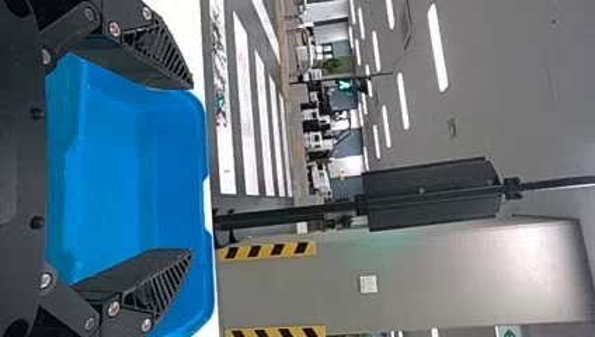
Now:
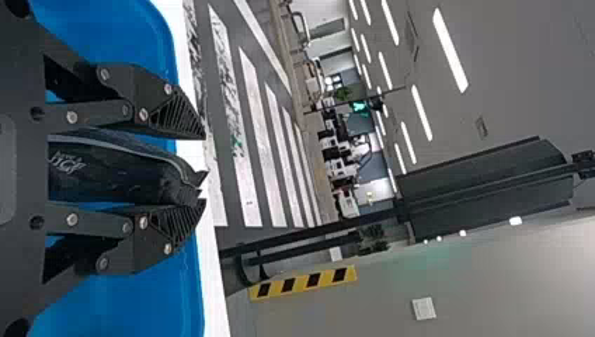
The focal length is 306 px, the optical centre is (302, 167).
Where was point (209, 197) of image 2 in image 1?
hidden
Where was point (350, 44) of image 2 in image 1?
[346, 14]
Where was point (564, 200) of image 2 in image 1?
[492, 213]
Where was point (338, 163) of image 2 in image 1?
[317, 136]
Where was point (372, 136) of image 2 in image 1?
[353, 113]
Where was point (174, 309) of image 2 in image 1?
[200, 297]
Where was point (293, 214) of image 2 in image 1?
[267, 183]
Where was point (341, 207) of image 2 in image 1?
[313, 179]
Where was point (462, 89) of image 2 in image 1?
[442, 88]
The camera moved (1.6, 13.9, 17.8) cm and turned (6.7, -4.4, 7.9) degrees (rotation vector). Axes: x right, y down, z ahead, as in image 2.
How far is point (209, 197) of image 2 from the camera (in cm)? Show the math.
Same point in image 1: hidden, so can't triangulate
Depth: about 203.8 cm
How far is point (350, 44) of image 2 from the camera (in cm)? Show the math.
Same point in image 1: (346, 14)
Lens distortion: small
With the camera's turn undone = (346, 14) rotated by (-6.7, 4.4, -7.9) degrees = (349, 49)
Shift in y = 49 - 44 = 5 px, too small to triangulate
Depth: about 786.9 cm
